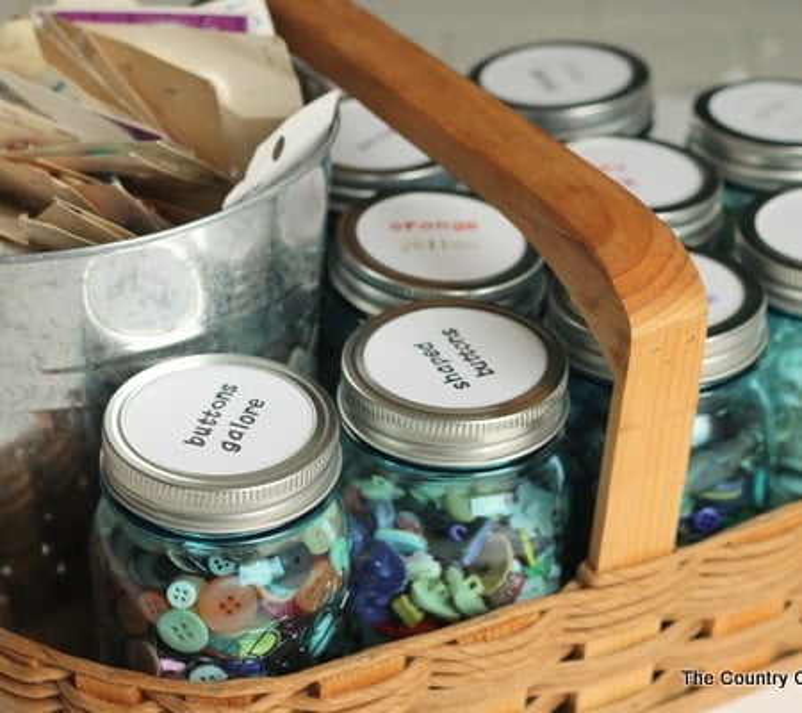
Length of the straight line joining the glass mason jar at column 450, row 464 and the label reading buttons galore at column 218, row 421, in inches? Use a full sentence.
The distance of the glass mason jar at column 450, row 464 from the label reading buttons galore at column 218, row 421 is about 2.9 inches.
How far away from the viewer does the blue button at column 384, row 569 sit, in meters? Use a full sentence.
From the viewpoint of this photo, the blue button at column 384, row 569 is 0.754 meters away.
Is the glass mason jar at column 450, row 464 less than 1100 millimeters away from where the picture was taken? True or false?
true
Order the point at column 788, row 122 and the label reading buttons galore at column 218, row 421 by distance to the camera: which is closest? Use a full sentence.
The nearer to the camera, of the point at column 788, row 122 and the label reading buttons galore at column 218, row 421, is the label reading buttons galore at column 218, row 421.
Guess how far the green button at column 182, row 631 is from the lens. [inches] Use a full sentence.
The camera is separated from the green button at column 182, row 631 by 28.0 inches.
